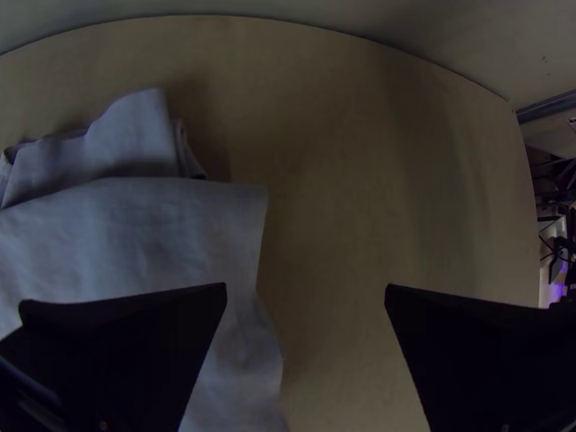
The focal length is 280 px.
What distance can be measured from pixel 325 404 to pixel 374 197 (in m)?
0.20

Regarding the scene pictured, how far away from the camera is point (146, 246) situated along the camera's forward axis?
0.17 meters

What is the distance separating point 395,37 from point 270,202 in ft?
0.89

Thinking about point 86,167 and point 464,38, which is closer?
point 86,167

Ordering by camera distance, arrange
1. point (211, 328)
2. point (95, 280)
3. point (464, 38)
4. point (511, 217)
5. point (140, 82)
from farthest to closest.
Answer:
point (511, 217) > point (464, 38) > point (140, 82) > point (95, 280) > point (211, 328)

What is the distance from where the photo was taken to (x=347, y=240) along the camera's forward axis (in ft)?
0.77

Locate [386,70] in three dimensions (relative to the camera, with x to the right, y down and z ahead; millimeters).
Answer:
(116, -176, 284)

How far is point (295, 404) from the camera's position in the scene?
0.653 feet

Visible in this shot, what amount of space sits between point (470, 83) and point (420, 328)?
48.9 cm

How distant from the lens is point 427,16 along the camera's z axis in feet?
0.76

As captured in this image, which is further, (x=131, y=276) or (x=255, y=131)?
(x=255, y=131)

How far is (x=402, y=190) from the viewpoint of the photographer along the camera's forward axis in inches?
10.45

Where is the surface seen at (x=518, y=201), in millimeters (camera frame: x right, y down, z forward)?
(433, -30, 387)

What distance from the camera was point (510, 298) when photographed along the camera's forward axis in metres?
0.35

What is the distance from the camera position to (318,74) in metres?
0.25

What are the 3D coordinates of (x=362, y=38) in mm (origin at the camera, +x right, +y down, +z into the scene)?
(86, -217, 277)

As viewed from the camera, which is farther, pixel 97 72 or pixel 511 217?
pixel 511 217

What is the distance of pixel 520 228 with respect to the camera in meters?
0.38

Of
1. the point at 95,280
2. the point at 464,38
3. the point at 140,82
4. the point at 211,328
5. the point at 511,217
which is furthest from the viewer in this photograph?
the point at 511,217

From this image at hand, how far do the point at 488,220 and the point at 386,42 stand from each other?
29.1 centimetres

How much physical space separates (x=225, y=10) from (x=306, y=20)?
90 mm

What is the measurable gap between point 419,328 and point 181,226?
0.15 m

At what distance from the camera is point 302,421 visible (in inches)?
7.83
